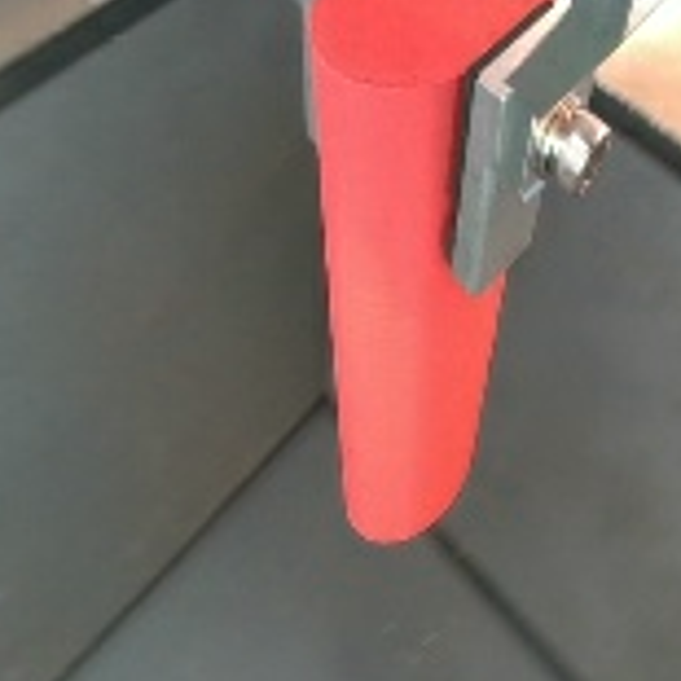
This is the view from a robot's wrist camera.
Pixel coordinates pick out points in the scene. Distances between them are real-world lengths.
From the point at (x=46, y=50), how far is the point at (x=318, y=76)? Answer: 314 mm
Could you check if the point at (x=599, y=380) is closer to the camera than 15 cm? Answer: no
